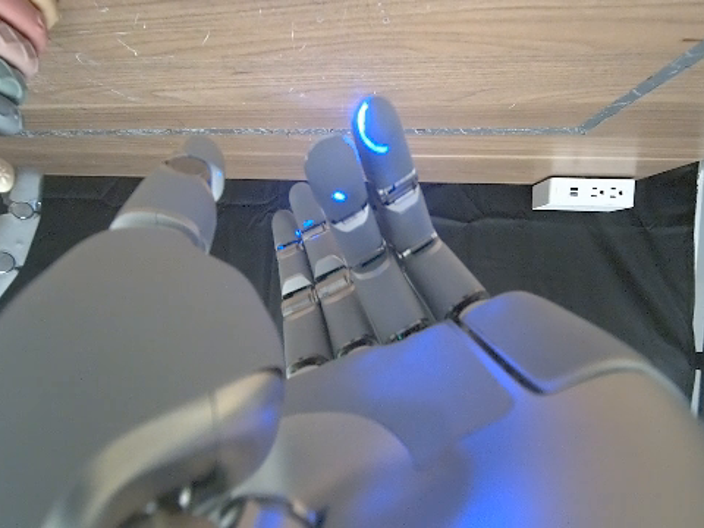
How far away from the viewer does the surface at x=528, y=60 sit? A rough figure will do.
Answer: About 26 centimeters from the camera.
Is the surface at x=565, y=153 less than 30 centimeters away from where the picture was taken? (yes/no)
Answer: No.
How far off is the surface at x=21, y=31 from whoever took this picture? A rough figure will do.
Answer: About 18 centimeters from the camera.
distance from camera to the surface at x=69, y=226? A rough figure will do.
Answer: About 75 centimeters.
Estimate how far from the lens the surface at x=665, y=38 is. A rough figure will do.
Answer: 23 centimeters, roughly.
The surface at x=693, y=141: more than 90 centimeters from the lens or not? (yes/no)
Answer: No.
